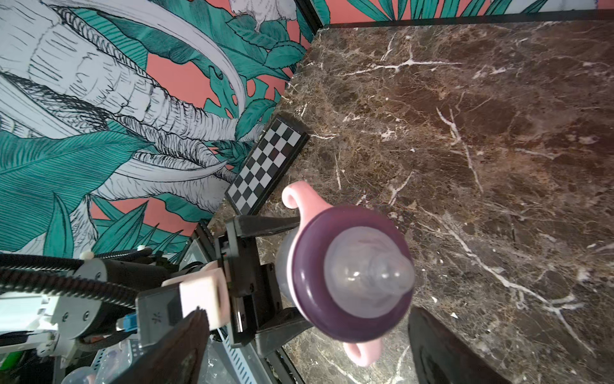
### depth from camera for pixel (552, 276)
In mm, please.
around 265mm

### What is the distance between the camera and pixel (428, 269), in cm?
around 34.0cm

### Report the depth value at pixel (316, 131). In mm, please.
around 558mm

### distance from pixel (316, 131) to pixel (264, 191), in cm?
around 19.8cm

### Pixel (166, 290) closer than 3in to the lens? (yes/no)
no

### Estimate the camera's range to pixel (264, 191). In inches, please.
around 22.4in

